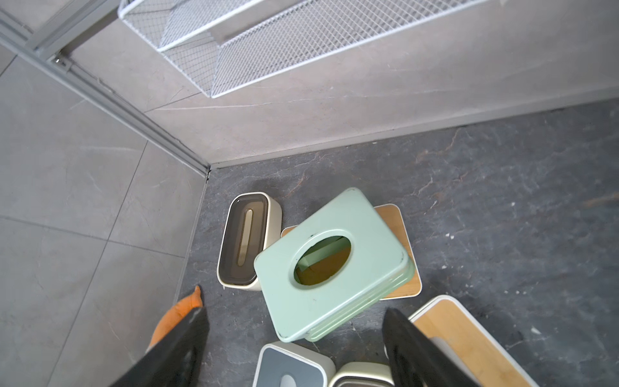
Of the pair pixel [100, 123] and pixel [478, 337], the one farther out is pixel [100, 123].
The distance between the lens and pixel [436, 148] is 45 centimeters.
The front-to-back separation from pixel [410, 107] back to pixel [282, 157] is 15 centimeters.
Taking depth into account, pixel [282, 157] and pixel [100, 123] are 43 centimeters apart.
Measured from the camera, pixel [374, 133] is 52 centimeters away.
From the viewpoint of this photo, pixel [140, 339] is 54 centimeters away.
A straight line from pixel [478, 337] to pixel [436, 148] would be 32 centimeters long.
